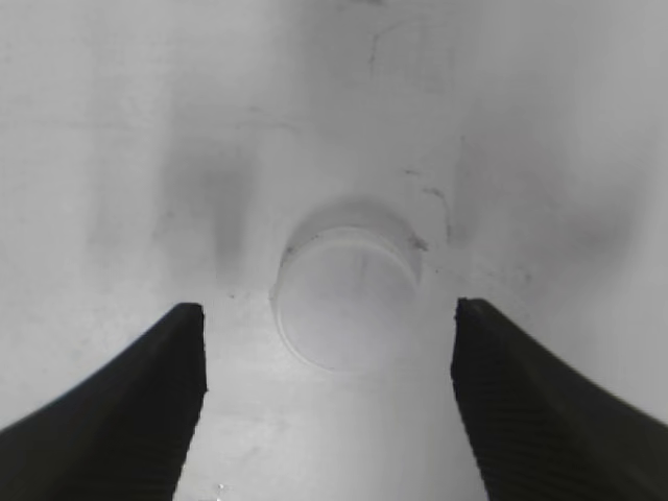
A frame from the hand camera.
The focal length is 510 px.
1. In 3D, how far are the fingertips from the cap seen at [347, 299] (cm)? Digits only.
2.1
